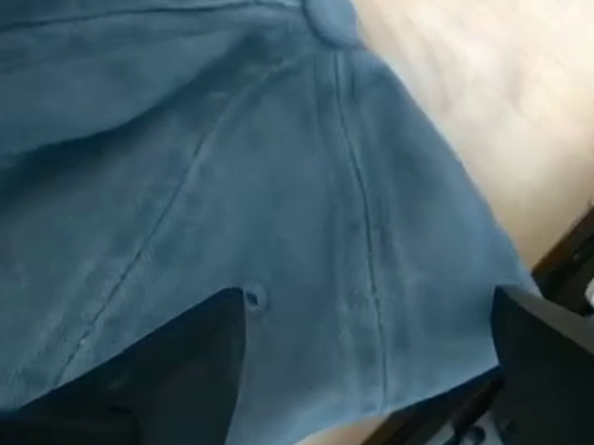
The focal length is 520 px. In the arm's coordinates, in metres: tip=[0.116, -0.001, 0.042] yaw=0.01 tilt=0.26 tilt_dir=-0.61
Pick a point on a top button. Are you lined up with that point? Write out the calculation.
Top button: pixel (329, 5)
Where the gripper would land: (330, 229)
Gap right in the image ≈ 0.004 m
Gap up in the image ≈ 0.053 m
Image right, in the arm's axes = (cos(yaw), sin(yaw)) = (cos(0.01), sin(0.01)) = (1.000, 0.010)
Image up, in the arm's axes = (-sin(yaw), cos(yaw)) = (-0.010, 1.000)
Move = gap right × image right + gap up × image up = 0.004 × (1.000, 0.010) + 0.053 × (-0.010, 1.000) = (0.003, 0.053) m
Target = tip + move = (0.116, -0.001) + (0.003, 0.053) = (0.119, 0.052) m
Distance to move = √(0.003² + 0.053²) = 0.053 m
Lined up (within 0.02 m)? 0.053 ≥ 0.02, so no
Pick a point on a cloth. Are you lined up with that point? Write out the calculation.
Cloth: pixel (360, 327)
Where the gripper would land: (330, 229)
Gap right in the image ≈ 0.007 m
Gap up in the image ≈ -0.025 m
Image right, in the arm's axes = (cos(yaw), sin(yaw)) = (cos(0.01), sin(0.01)) = (1.000, 0.010)
Image up, in the arm's axes = (-sin(yaw), cos(yaw)) = (-0.010, 1.000)
Move = gap right × image right + gap up × image up = 0.007 × (1.000, 0.010) + (-0.025) × (-0.010, 1.000) = (0.007, -0.025) m
Target = tip + move = (0.116, -0.001) + (0.007, -0.025) = (0.123, -0.026) m
Distance to move = √(0.007² + (-0.025)²) = 0.026 m
Lined up (within 0.02 m)? 0.026 ≥ 0.02, so no
